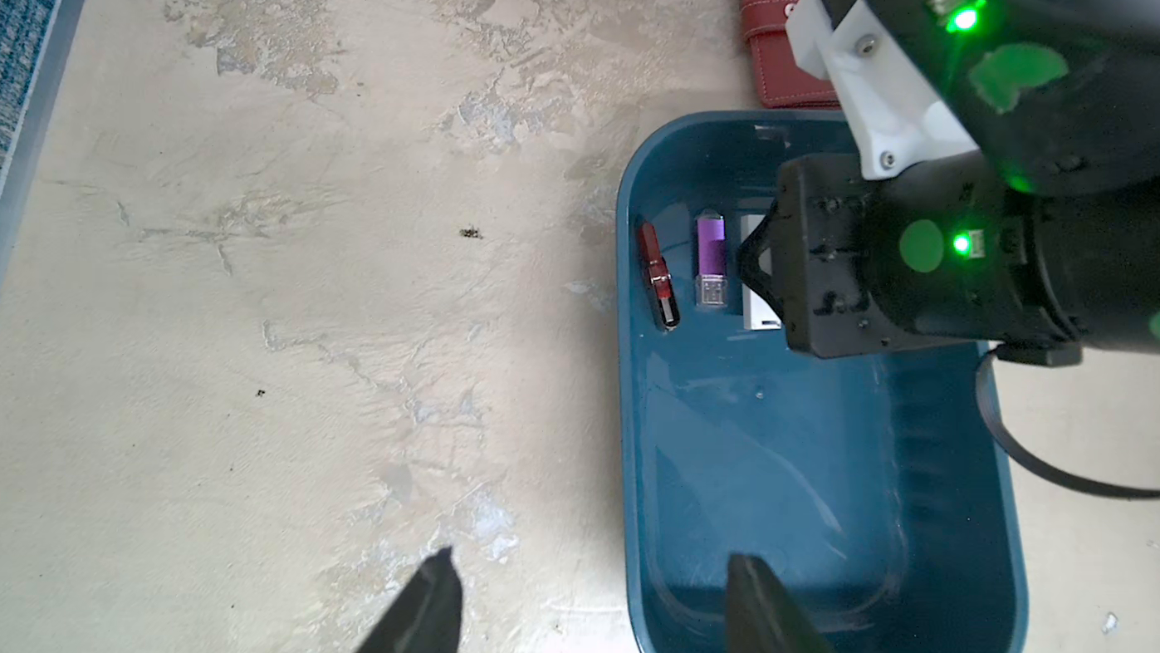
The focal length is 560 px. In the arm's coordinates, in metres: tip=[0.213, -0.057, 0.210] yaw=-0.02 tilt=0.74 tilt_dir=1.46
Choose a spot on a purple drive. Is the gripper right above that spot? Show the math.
Purple drive: at (712, 257)
Where the gripper would land: (573, 486)
Error right in the picture ≈ 0.076 m
Error up in the picture ≈ 0.112 m
Picture right, in the arm's axes = (cos(yaw), sin(yaw)) = (cos(-0.02), sin(-0.02)) = (1.000, -0.020)
Picture up, in the arm's axes = (-sin(yaw), cos(yaw)) = (0.020, 1.000)
Move = error right × picture right + error up × picture up = 0.076 × (1.000, -0.020) + 0.112 × (0.020, 1.000) = (0.078, 0.110) m
Target = tip + move = (0.213, -0.057) + (0.078, 0.110) = (0.291, 0.053) m
Distance to move = √(0.078² + 0.110²) = 0.135 m
Lined up (within 0.02 m)? 0.135 ≥ 0.02, so no
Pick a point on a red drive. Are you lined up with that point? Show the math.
Red drive: at (657, 277)
Where the gripper would land: (573, 486)
Error right in the picture ≈ 0.043 m
Error up in the picture ≈ 0.098 m
Picture right, in the arm's axes = (cos(yaw), sin(yaw)) = (cos(-0.02), sin(-0.02)) = (1.000, -0.020)
Picture up, in the arm's axes = (-sin(yaw), cos(yaw)) = (0.020, 1.000)
Move = error right × picture right + error up × picture up = 0.043 × (1.000, -0.020) + 0.098 × (0.020, 1.000) = (0.045, 0.097) m
Target = tip + move = (0.213, -0.057) + (0.045, 0.097) = (0.258, 0.040) m
Distance to move = √(0.045² + 0.097²) = 0.107 m
Lined up (within 0.02 m)? 0.107 ≥ 0.02, so no
